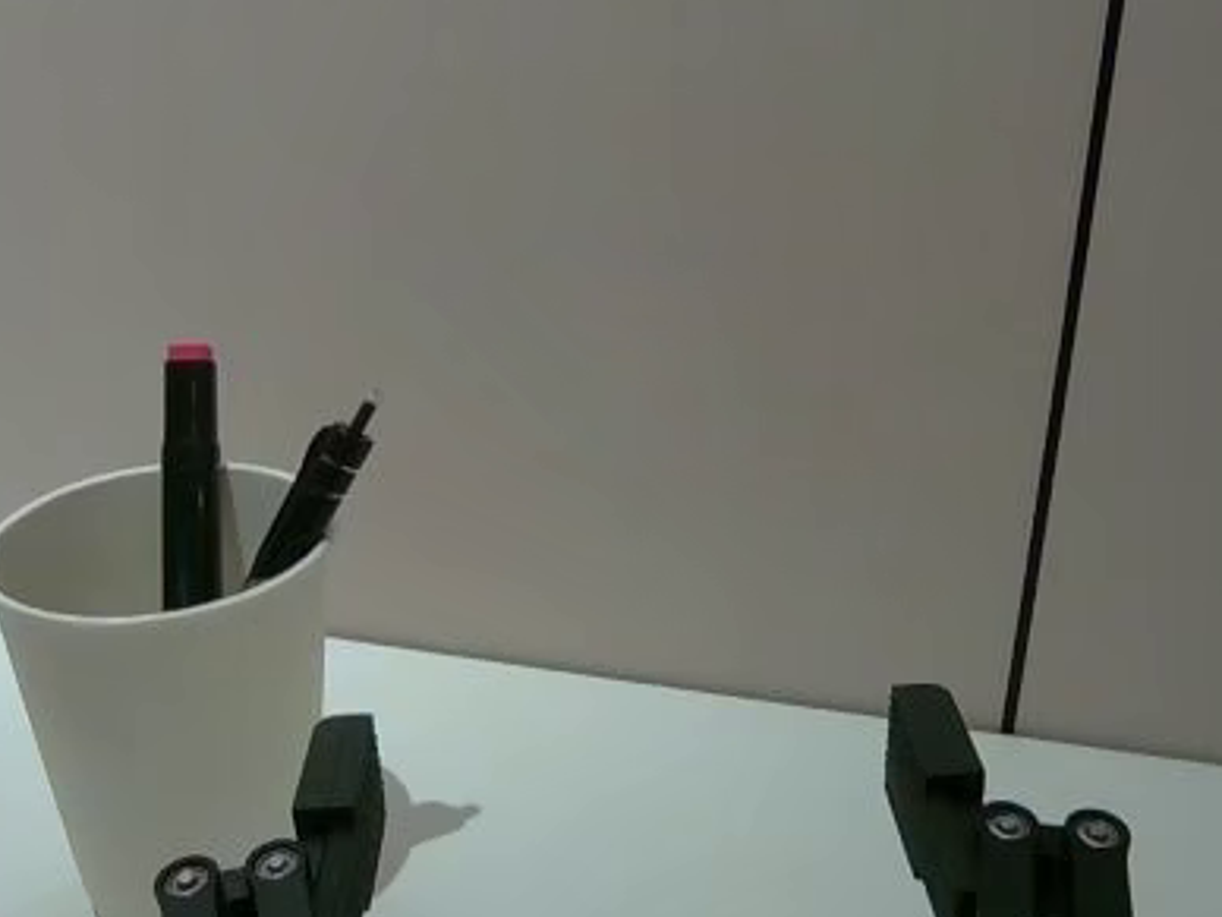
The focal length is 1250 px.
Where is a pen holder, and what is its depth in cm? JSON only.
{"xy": [171, 694], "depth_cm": 29.4}
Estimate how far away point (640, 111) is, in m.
0.396
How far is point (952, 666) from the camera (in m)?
0.438
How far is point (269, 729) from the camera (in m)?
0.318
